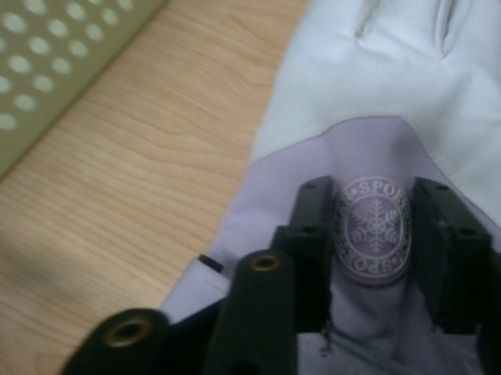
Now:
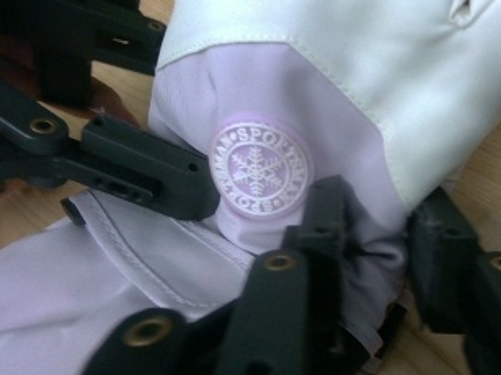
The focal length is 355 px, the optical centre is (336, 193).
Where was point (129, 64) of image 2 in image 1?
moved
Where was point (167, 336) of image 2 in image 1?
on the gripper
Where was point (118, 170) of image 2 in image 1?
moved
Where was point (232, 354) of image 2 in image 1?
on the gripper
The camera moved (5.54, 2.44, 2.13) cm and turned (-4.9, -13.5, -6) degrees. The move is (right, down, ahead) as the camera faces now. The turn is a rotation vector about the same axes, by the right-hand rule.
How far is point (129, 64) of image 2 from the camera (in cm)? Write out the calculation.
Same point in image 1: it moved, so can't triangulate
Depth ≈ 13.4 cm
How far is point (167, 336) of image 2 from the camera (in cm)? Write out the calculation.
Same point in image 1: it moves with the camera, so can't triangulate
Depth ≈ 5.7 cm
